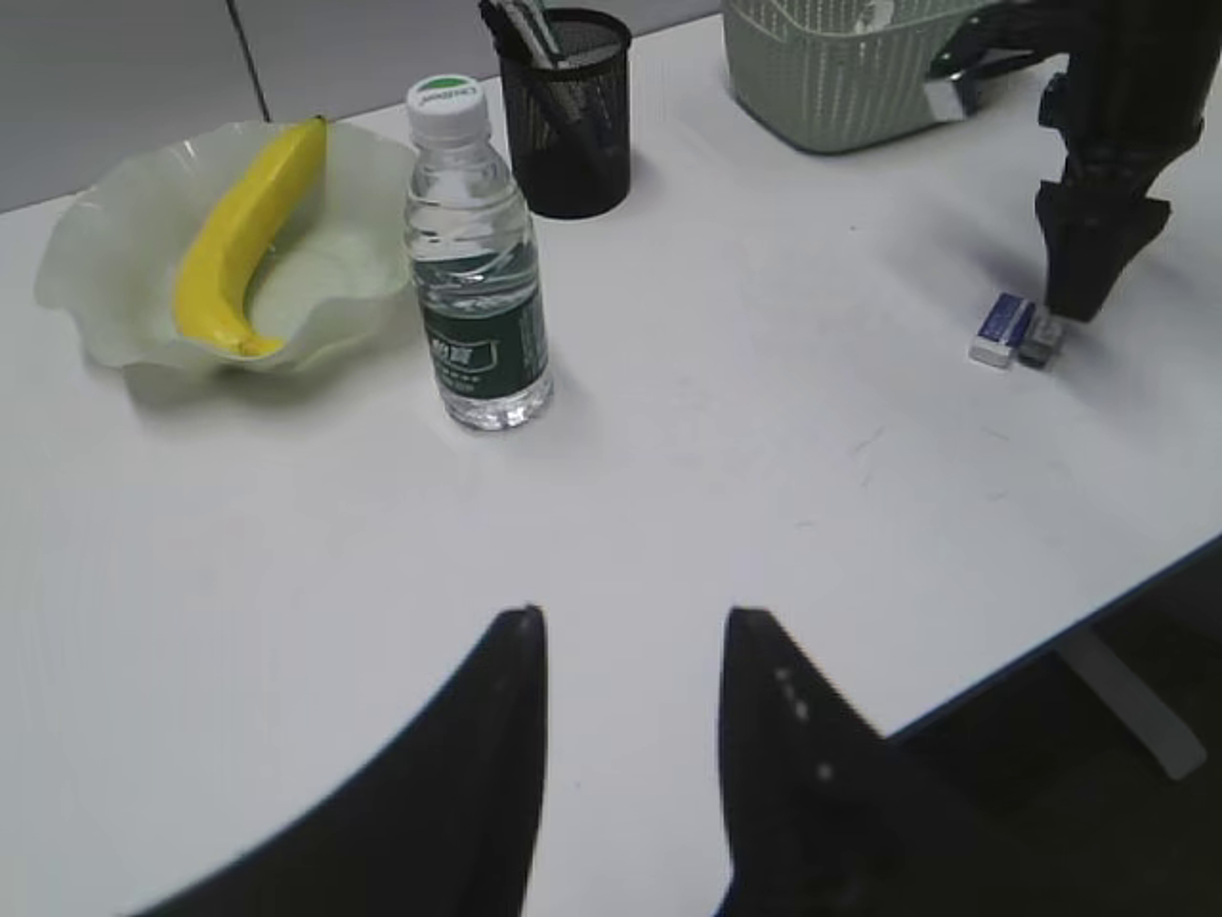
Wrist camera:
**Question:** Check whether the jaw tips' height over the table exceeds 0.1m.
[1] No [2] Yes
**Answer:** 2

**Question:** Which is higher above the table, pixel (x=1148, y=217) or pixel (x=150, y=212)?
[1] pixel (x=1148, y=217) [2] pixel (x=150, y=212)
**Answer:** 1

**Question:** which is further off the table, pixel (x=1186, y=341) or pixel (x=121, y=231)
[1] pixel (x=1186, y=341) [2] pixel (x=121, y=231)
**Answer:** 2

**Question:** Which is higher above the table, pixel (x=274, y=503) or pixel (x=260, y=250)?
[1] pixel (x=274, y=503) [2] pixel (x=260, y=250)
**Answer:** 2

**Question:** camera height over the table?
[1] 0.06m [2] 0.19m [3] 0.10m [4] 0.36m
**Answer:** 4

